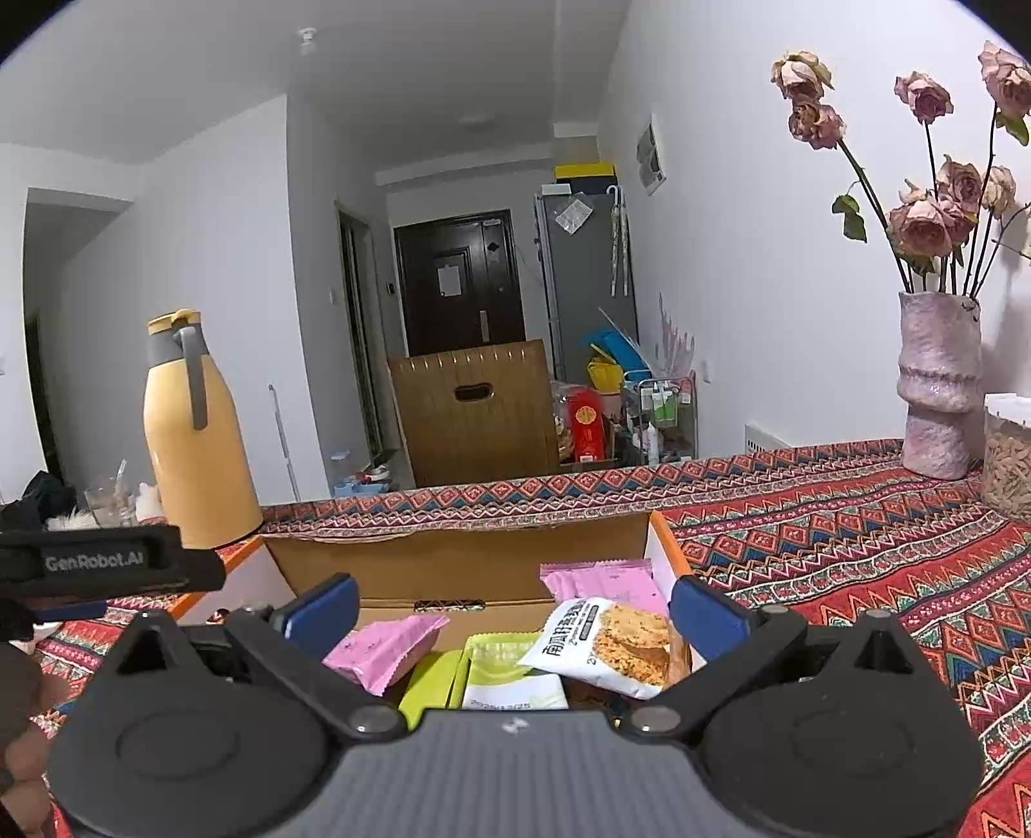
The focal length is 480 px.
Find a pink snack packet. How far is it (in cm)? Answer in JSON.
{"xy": [624, 580], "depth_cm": 28.7}
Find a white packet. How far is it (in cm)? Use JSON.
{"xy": [599, 641], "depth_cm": 20.9}
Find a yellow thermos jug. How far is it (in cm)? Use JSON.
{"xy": [191, 426], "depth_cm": 48.9}
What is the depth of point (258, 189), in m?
2.239
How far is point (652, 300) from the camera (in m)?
2.462
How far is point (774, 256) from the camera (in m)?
1.067
